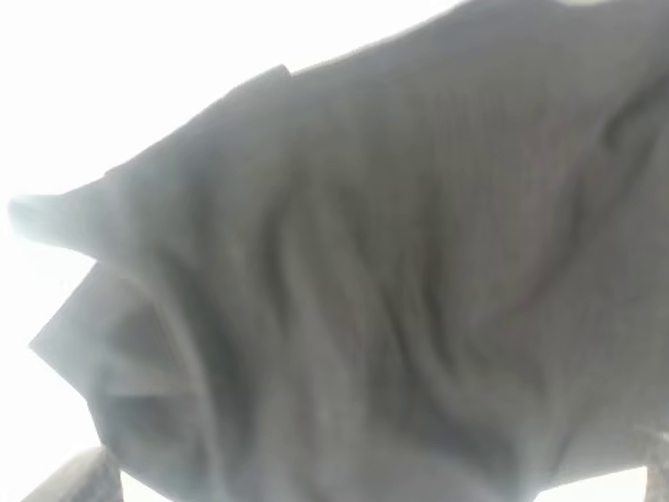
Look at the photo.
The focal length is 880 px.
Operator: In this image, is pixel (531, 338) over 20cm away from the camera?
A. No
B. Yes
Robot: B
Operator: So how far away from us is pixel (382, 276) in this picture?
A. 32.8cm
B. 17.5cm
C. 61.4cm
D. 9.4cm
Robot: A
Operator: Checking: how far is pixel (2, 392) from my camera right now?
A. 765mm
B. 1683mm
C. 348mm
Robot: C
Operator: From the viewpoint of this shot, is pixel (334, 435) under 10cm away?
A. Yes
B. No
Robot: B
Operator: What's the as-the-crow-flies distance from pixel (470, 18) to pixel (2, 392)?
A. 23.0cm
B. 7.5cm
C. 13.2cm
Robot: A
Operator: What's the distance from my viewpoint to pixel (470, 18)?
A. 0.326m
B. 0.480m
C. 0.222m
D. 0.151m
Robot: A
